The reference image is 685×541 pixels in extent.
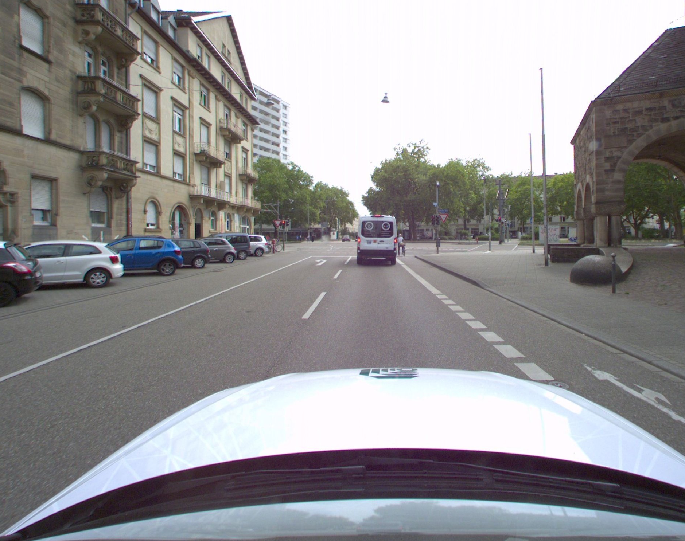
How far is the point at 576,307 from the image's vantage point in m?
6.61

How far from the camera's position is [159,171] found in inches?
1001

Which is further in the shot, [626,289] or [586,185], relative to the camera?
[586,185]

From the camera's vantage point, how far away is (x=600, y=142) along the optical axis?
42.6 ft

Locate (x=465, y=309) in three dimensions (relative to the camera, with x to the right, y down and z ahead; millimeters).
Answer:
(2529, 765, 7028)

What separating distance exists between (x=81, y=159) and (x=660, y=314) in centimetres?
2345

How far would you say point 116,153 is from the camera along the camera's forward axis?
69.6ft

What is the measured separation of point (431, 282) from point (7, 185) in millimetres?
17000

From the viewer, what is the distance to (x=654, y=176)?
165ft

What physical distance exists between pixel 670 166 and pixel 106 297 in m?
25.6

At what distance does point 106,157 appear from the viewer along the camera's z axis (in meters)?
19.0

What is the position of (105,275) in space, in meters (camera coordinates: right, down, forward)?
(-7.41, 0.06, 12.32)

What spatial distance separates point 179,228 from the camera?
29358mm

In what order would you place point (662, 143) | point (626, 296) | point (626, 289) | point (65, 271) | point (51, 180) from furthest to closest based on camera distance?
point (51, 180) → point (662, 143) → point (65, 271) → point (626, 289) → point (626, 296)

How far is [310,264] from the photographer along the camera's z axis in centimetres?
1966

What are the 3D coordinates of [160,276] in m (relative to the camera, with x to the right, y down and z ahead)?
(-7.26, 0.14, 15.50)

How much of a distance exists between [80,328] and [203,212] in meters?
26.6

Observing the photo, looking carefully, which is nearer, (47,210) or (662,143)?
(662,143)

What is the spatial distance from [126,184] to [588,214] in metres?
24.8

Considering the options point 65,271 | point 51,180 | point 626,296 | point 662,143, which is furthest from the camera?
point 51,180

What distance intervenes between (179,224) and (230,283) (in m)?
20.5

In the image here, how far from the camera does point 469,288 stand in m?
9.85

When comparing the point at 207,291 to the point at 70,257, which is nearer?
the point at 207,291
